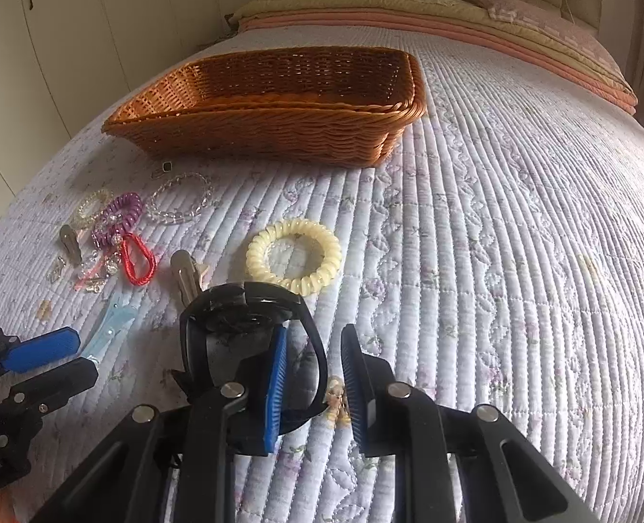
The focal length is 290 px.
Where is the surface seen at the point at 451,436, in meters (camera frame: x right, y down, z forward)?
(0.034, 0.045, 0.061)

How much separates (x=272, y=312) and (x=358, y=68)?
28.4 cm

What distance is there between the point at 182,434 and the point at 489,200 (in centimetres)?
23.2

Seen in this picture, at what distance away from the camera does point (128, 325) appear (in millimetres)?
147

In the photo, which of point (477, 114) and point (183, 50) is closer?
point (477, 114)

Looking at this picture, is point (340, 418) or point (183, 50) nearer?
point (340, 418)

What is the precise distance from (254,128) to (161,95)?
18.3cm

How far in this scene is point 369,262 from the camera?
0.167 meters

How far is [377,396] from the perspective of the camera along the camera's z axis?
75mm

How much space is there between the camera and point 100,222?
0.197 metres

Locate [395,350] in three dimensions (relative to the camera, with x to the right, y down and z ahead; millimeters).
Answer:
(35, 43, 134)

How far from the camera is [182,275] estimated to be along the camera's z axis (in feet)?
0.512

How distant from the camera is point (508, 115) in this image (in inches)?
12.01

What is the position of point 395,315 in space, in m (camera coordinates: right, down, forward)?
(0.038, 0.027, 0.146)

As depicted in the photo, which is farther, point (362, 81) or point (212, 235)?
point (362, 81)

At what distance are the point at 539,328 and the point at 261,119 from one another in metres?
0.211

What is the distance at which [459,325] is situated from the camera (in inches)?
5.47

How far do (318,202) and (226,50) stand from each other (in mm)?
696

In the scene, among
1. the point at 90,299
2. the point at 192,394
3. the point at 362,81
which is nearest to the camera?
the point at 192,394

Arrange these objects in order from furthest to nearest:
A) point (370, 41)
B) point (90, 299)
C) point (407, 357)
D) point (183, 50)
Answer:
point (183, 50), point (370, 41), point (90, 299), point (407, 357)

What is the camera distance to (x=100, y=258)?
0.180 meters

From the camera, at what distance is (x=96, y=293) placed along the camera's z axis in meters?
0.161

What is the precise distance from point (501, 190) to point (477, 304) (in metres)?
0.116
